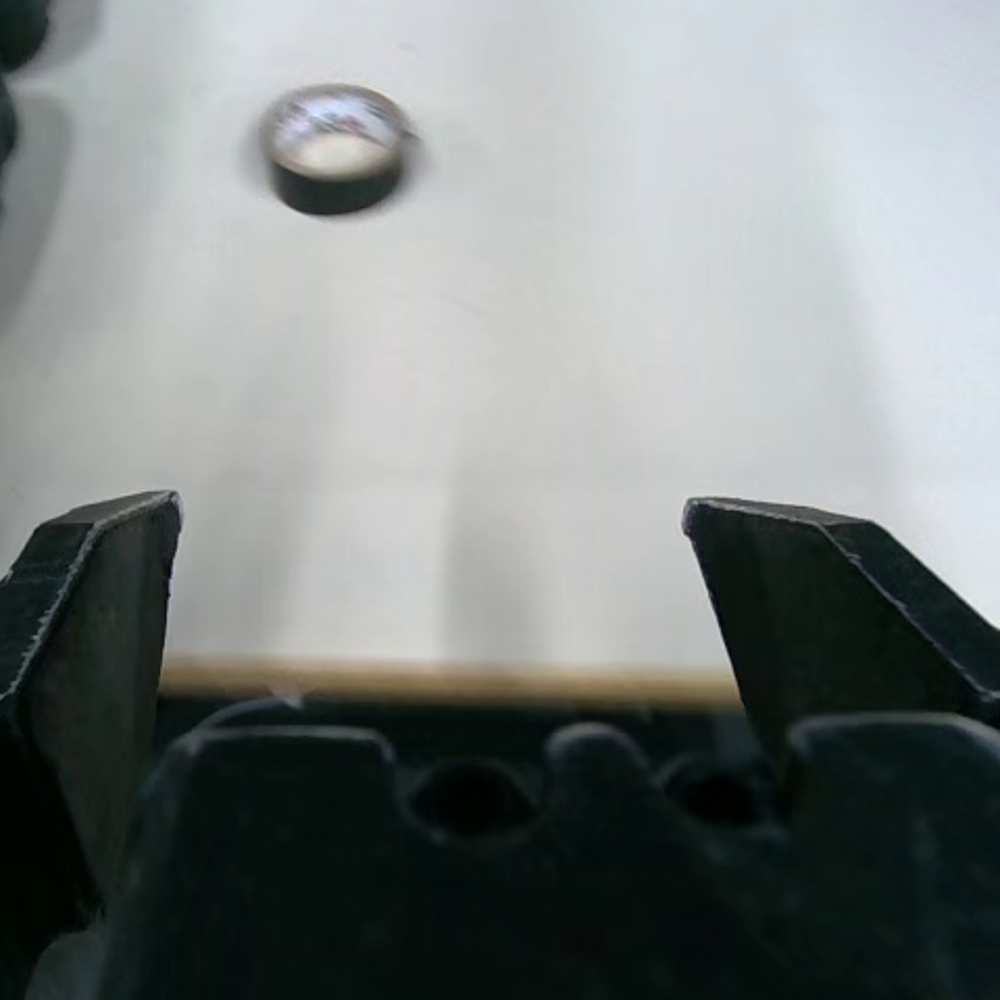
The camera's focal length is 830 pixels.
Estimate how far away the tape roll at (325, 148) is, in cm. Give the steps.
Real span ~ 4.5 cm
Endpoints: (265, 148), (405, 148)
Span in the image = 405 - 265 = 140 px
Distance = focal length * real span / span in the image = 830 * 4.5 / 140 = 26.7 cm
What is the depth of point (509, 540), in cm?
20.8
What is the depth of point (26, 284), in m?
0.259
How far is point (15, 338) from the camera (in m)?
0.250
